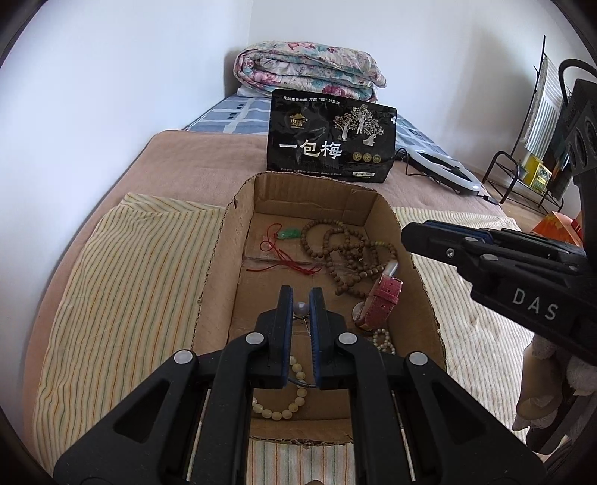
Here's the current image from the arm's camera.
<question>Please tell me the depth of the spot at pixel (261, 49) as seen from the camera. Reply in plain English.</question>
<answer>From where the picture was taken, the spot at pixel (261, 49) is about 77 cm away.</answer>
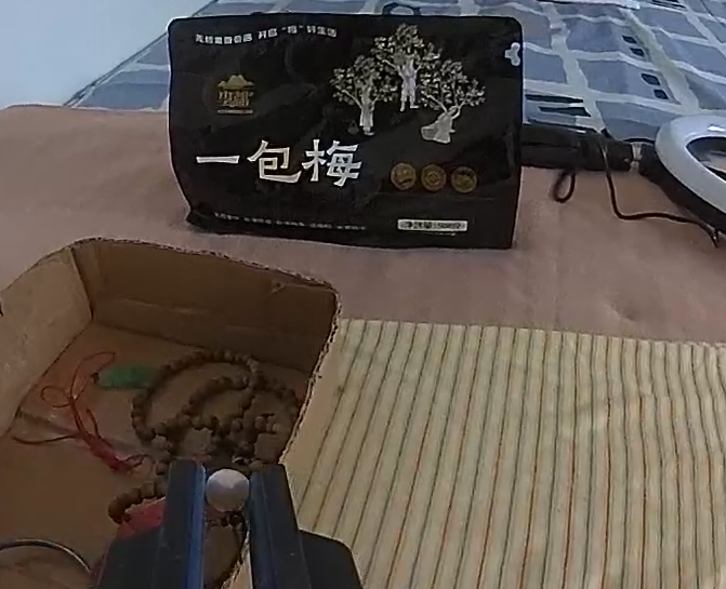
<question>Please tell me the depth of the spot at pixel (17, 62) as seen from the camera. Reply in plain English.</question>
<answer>From where the picture was taken, the spot at pixel (17, 62) is about 64 cm away.</answer>
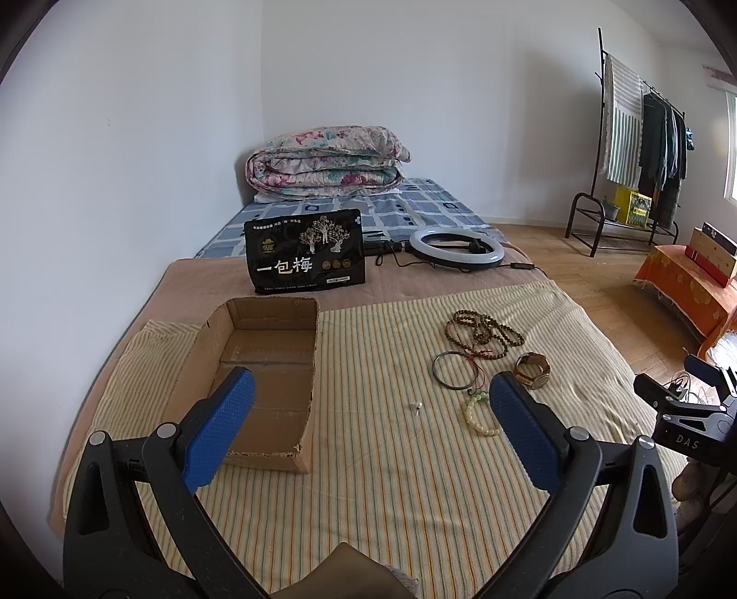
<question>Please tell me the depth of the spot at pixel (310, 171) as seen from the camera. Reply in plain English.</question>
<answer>From where the picture was taken, the spot at pixel (310, 171) is about 118 cm away.</answer>
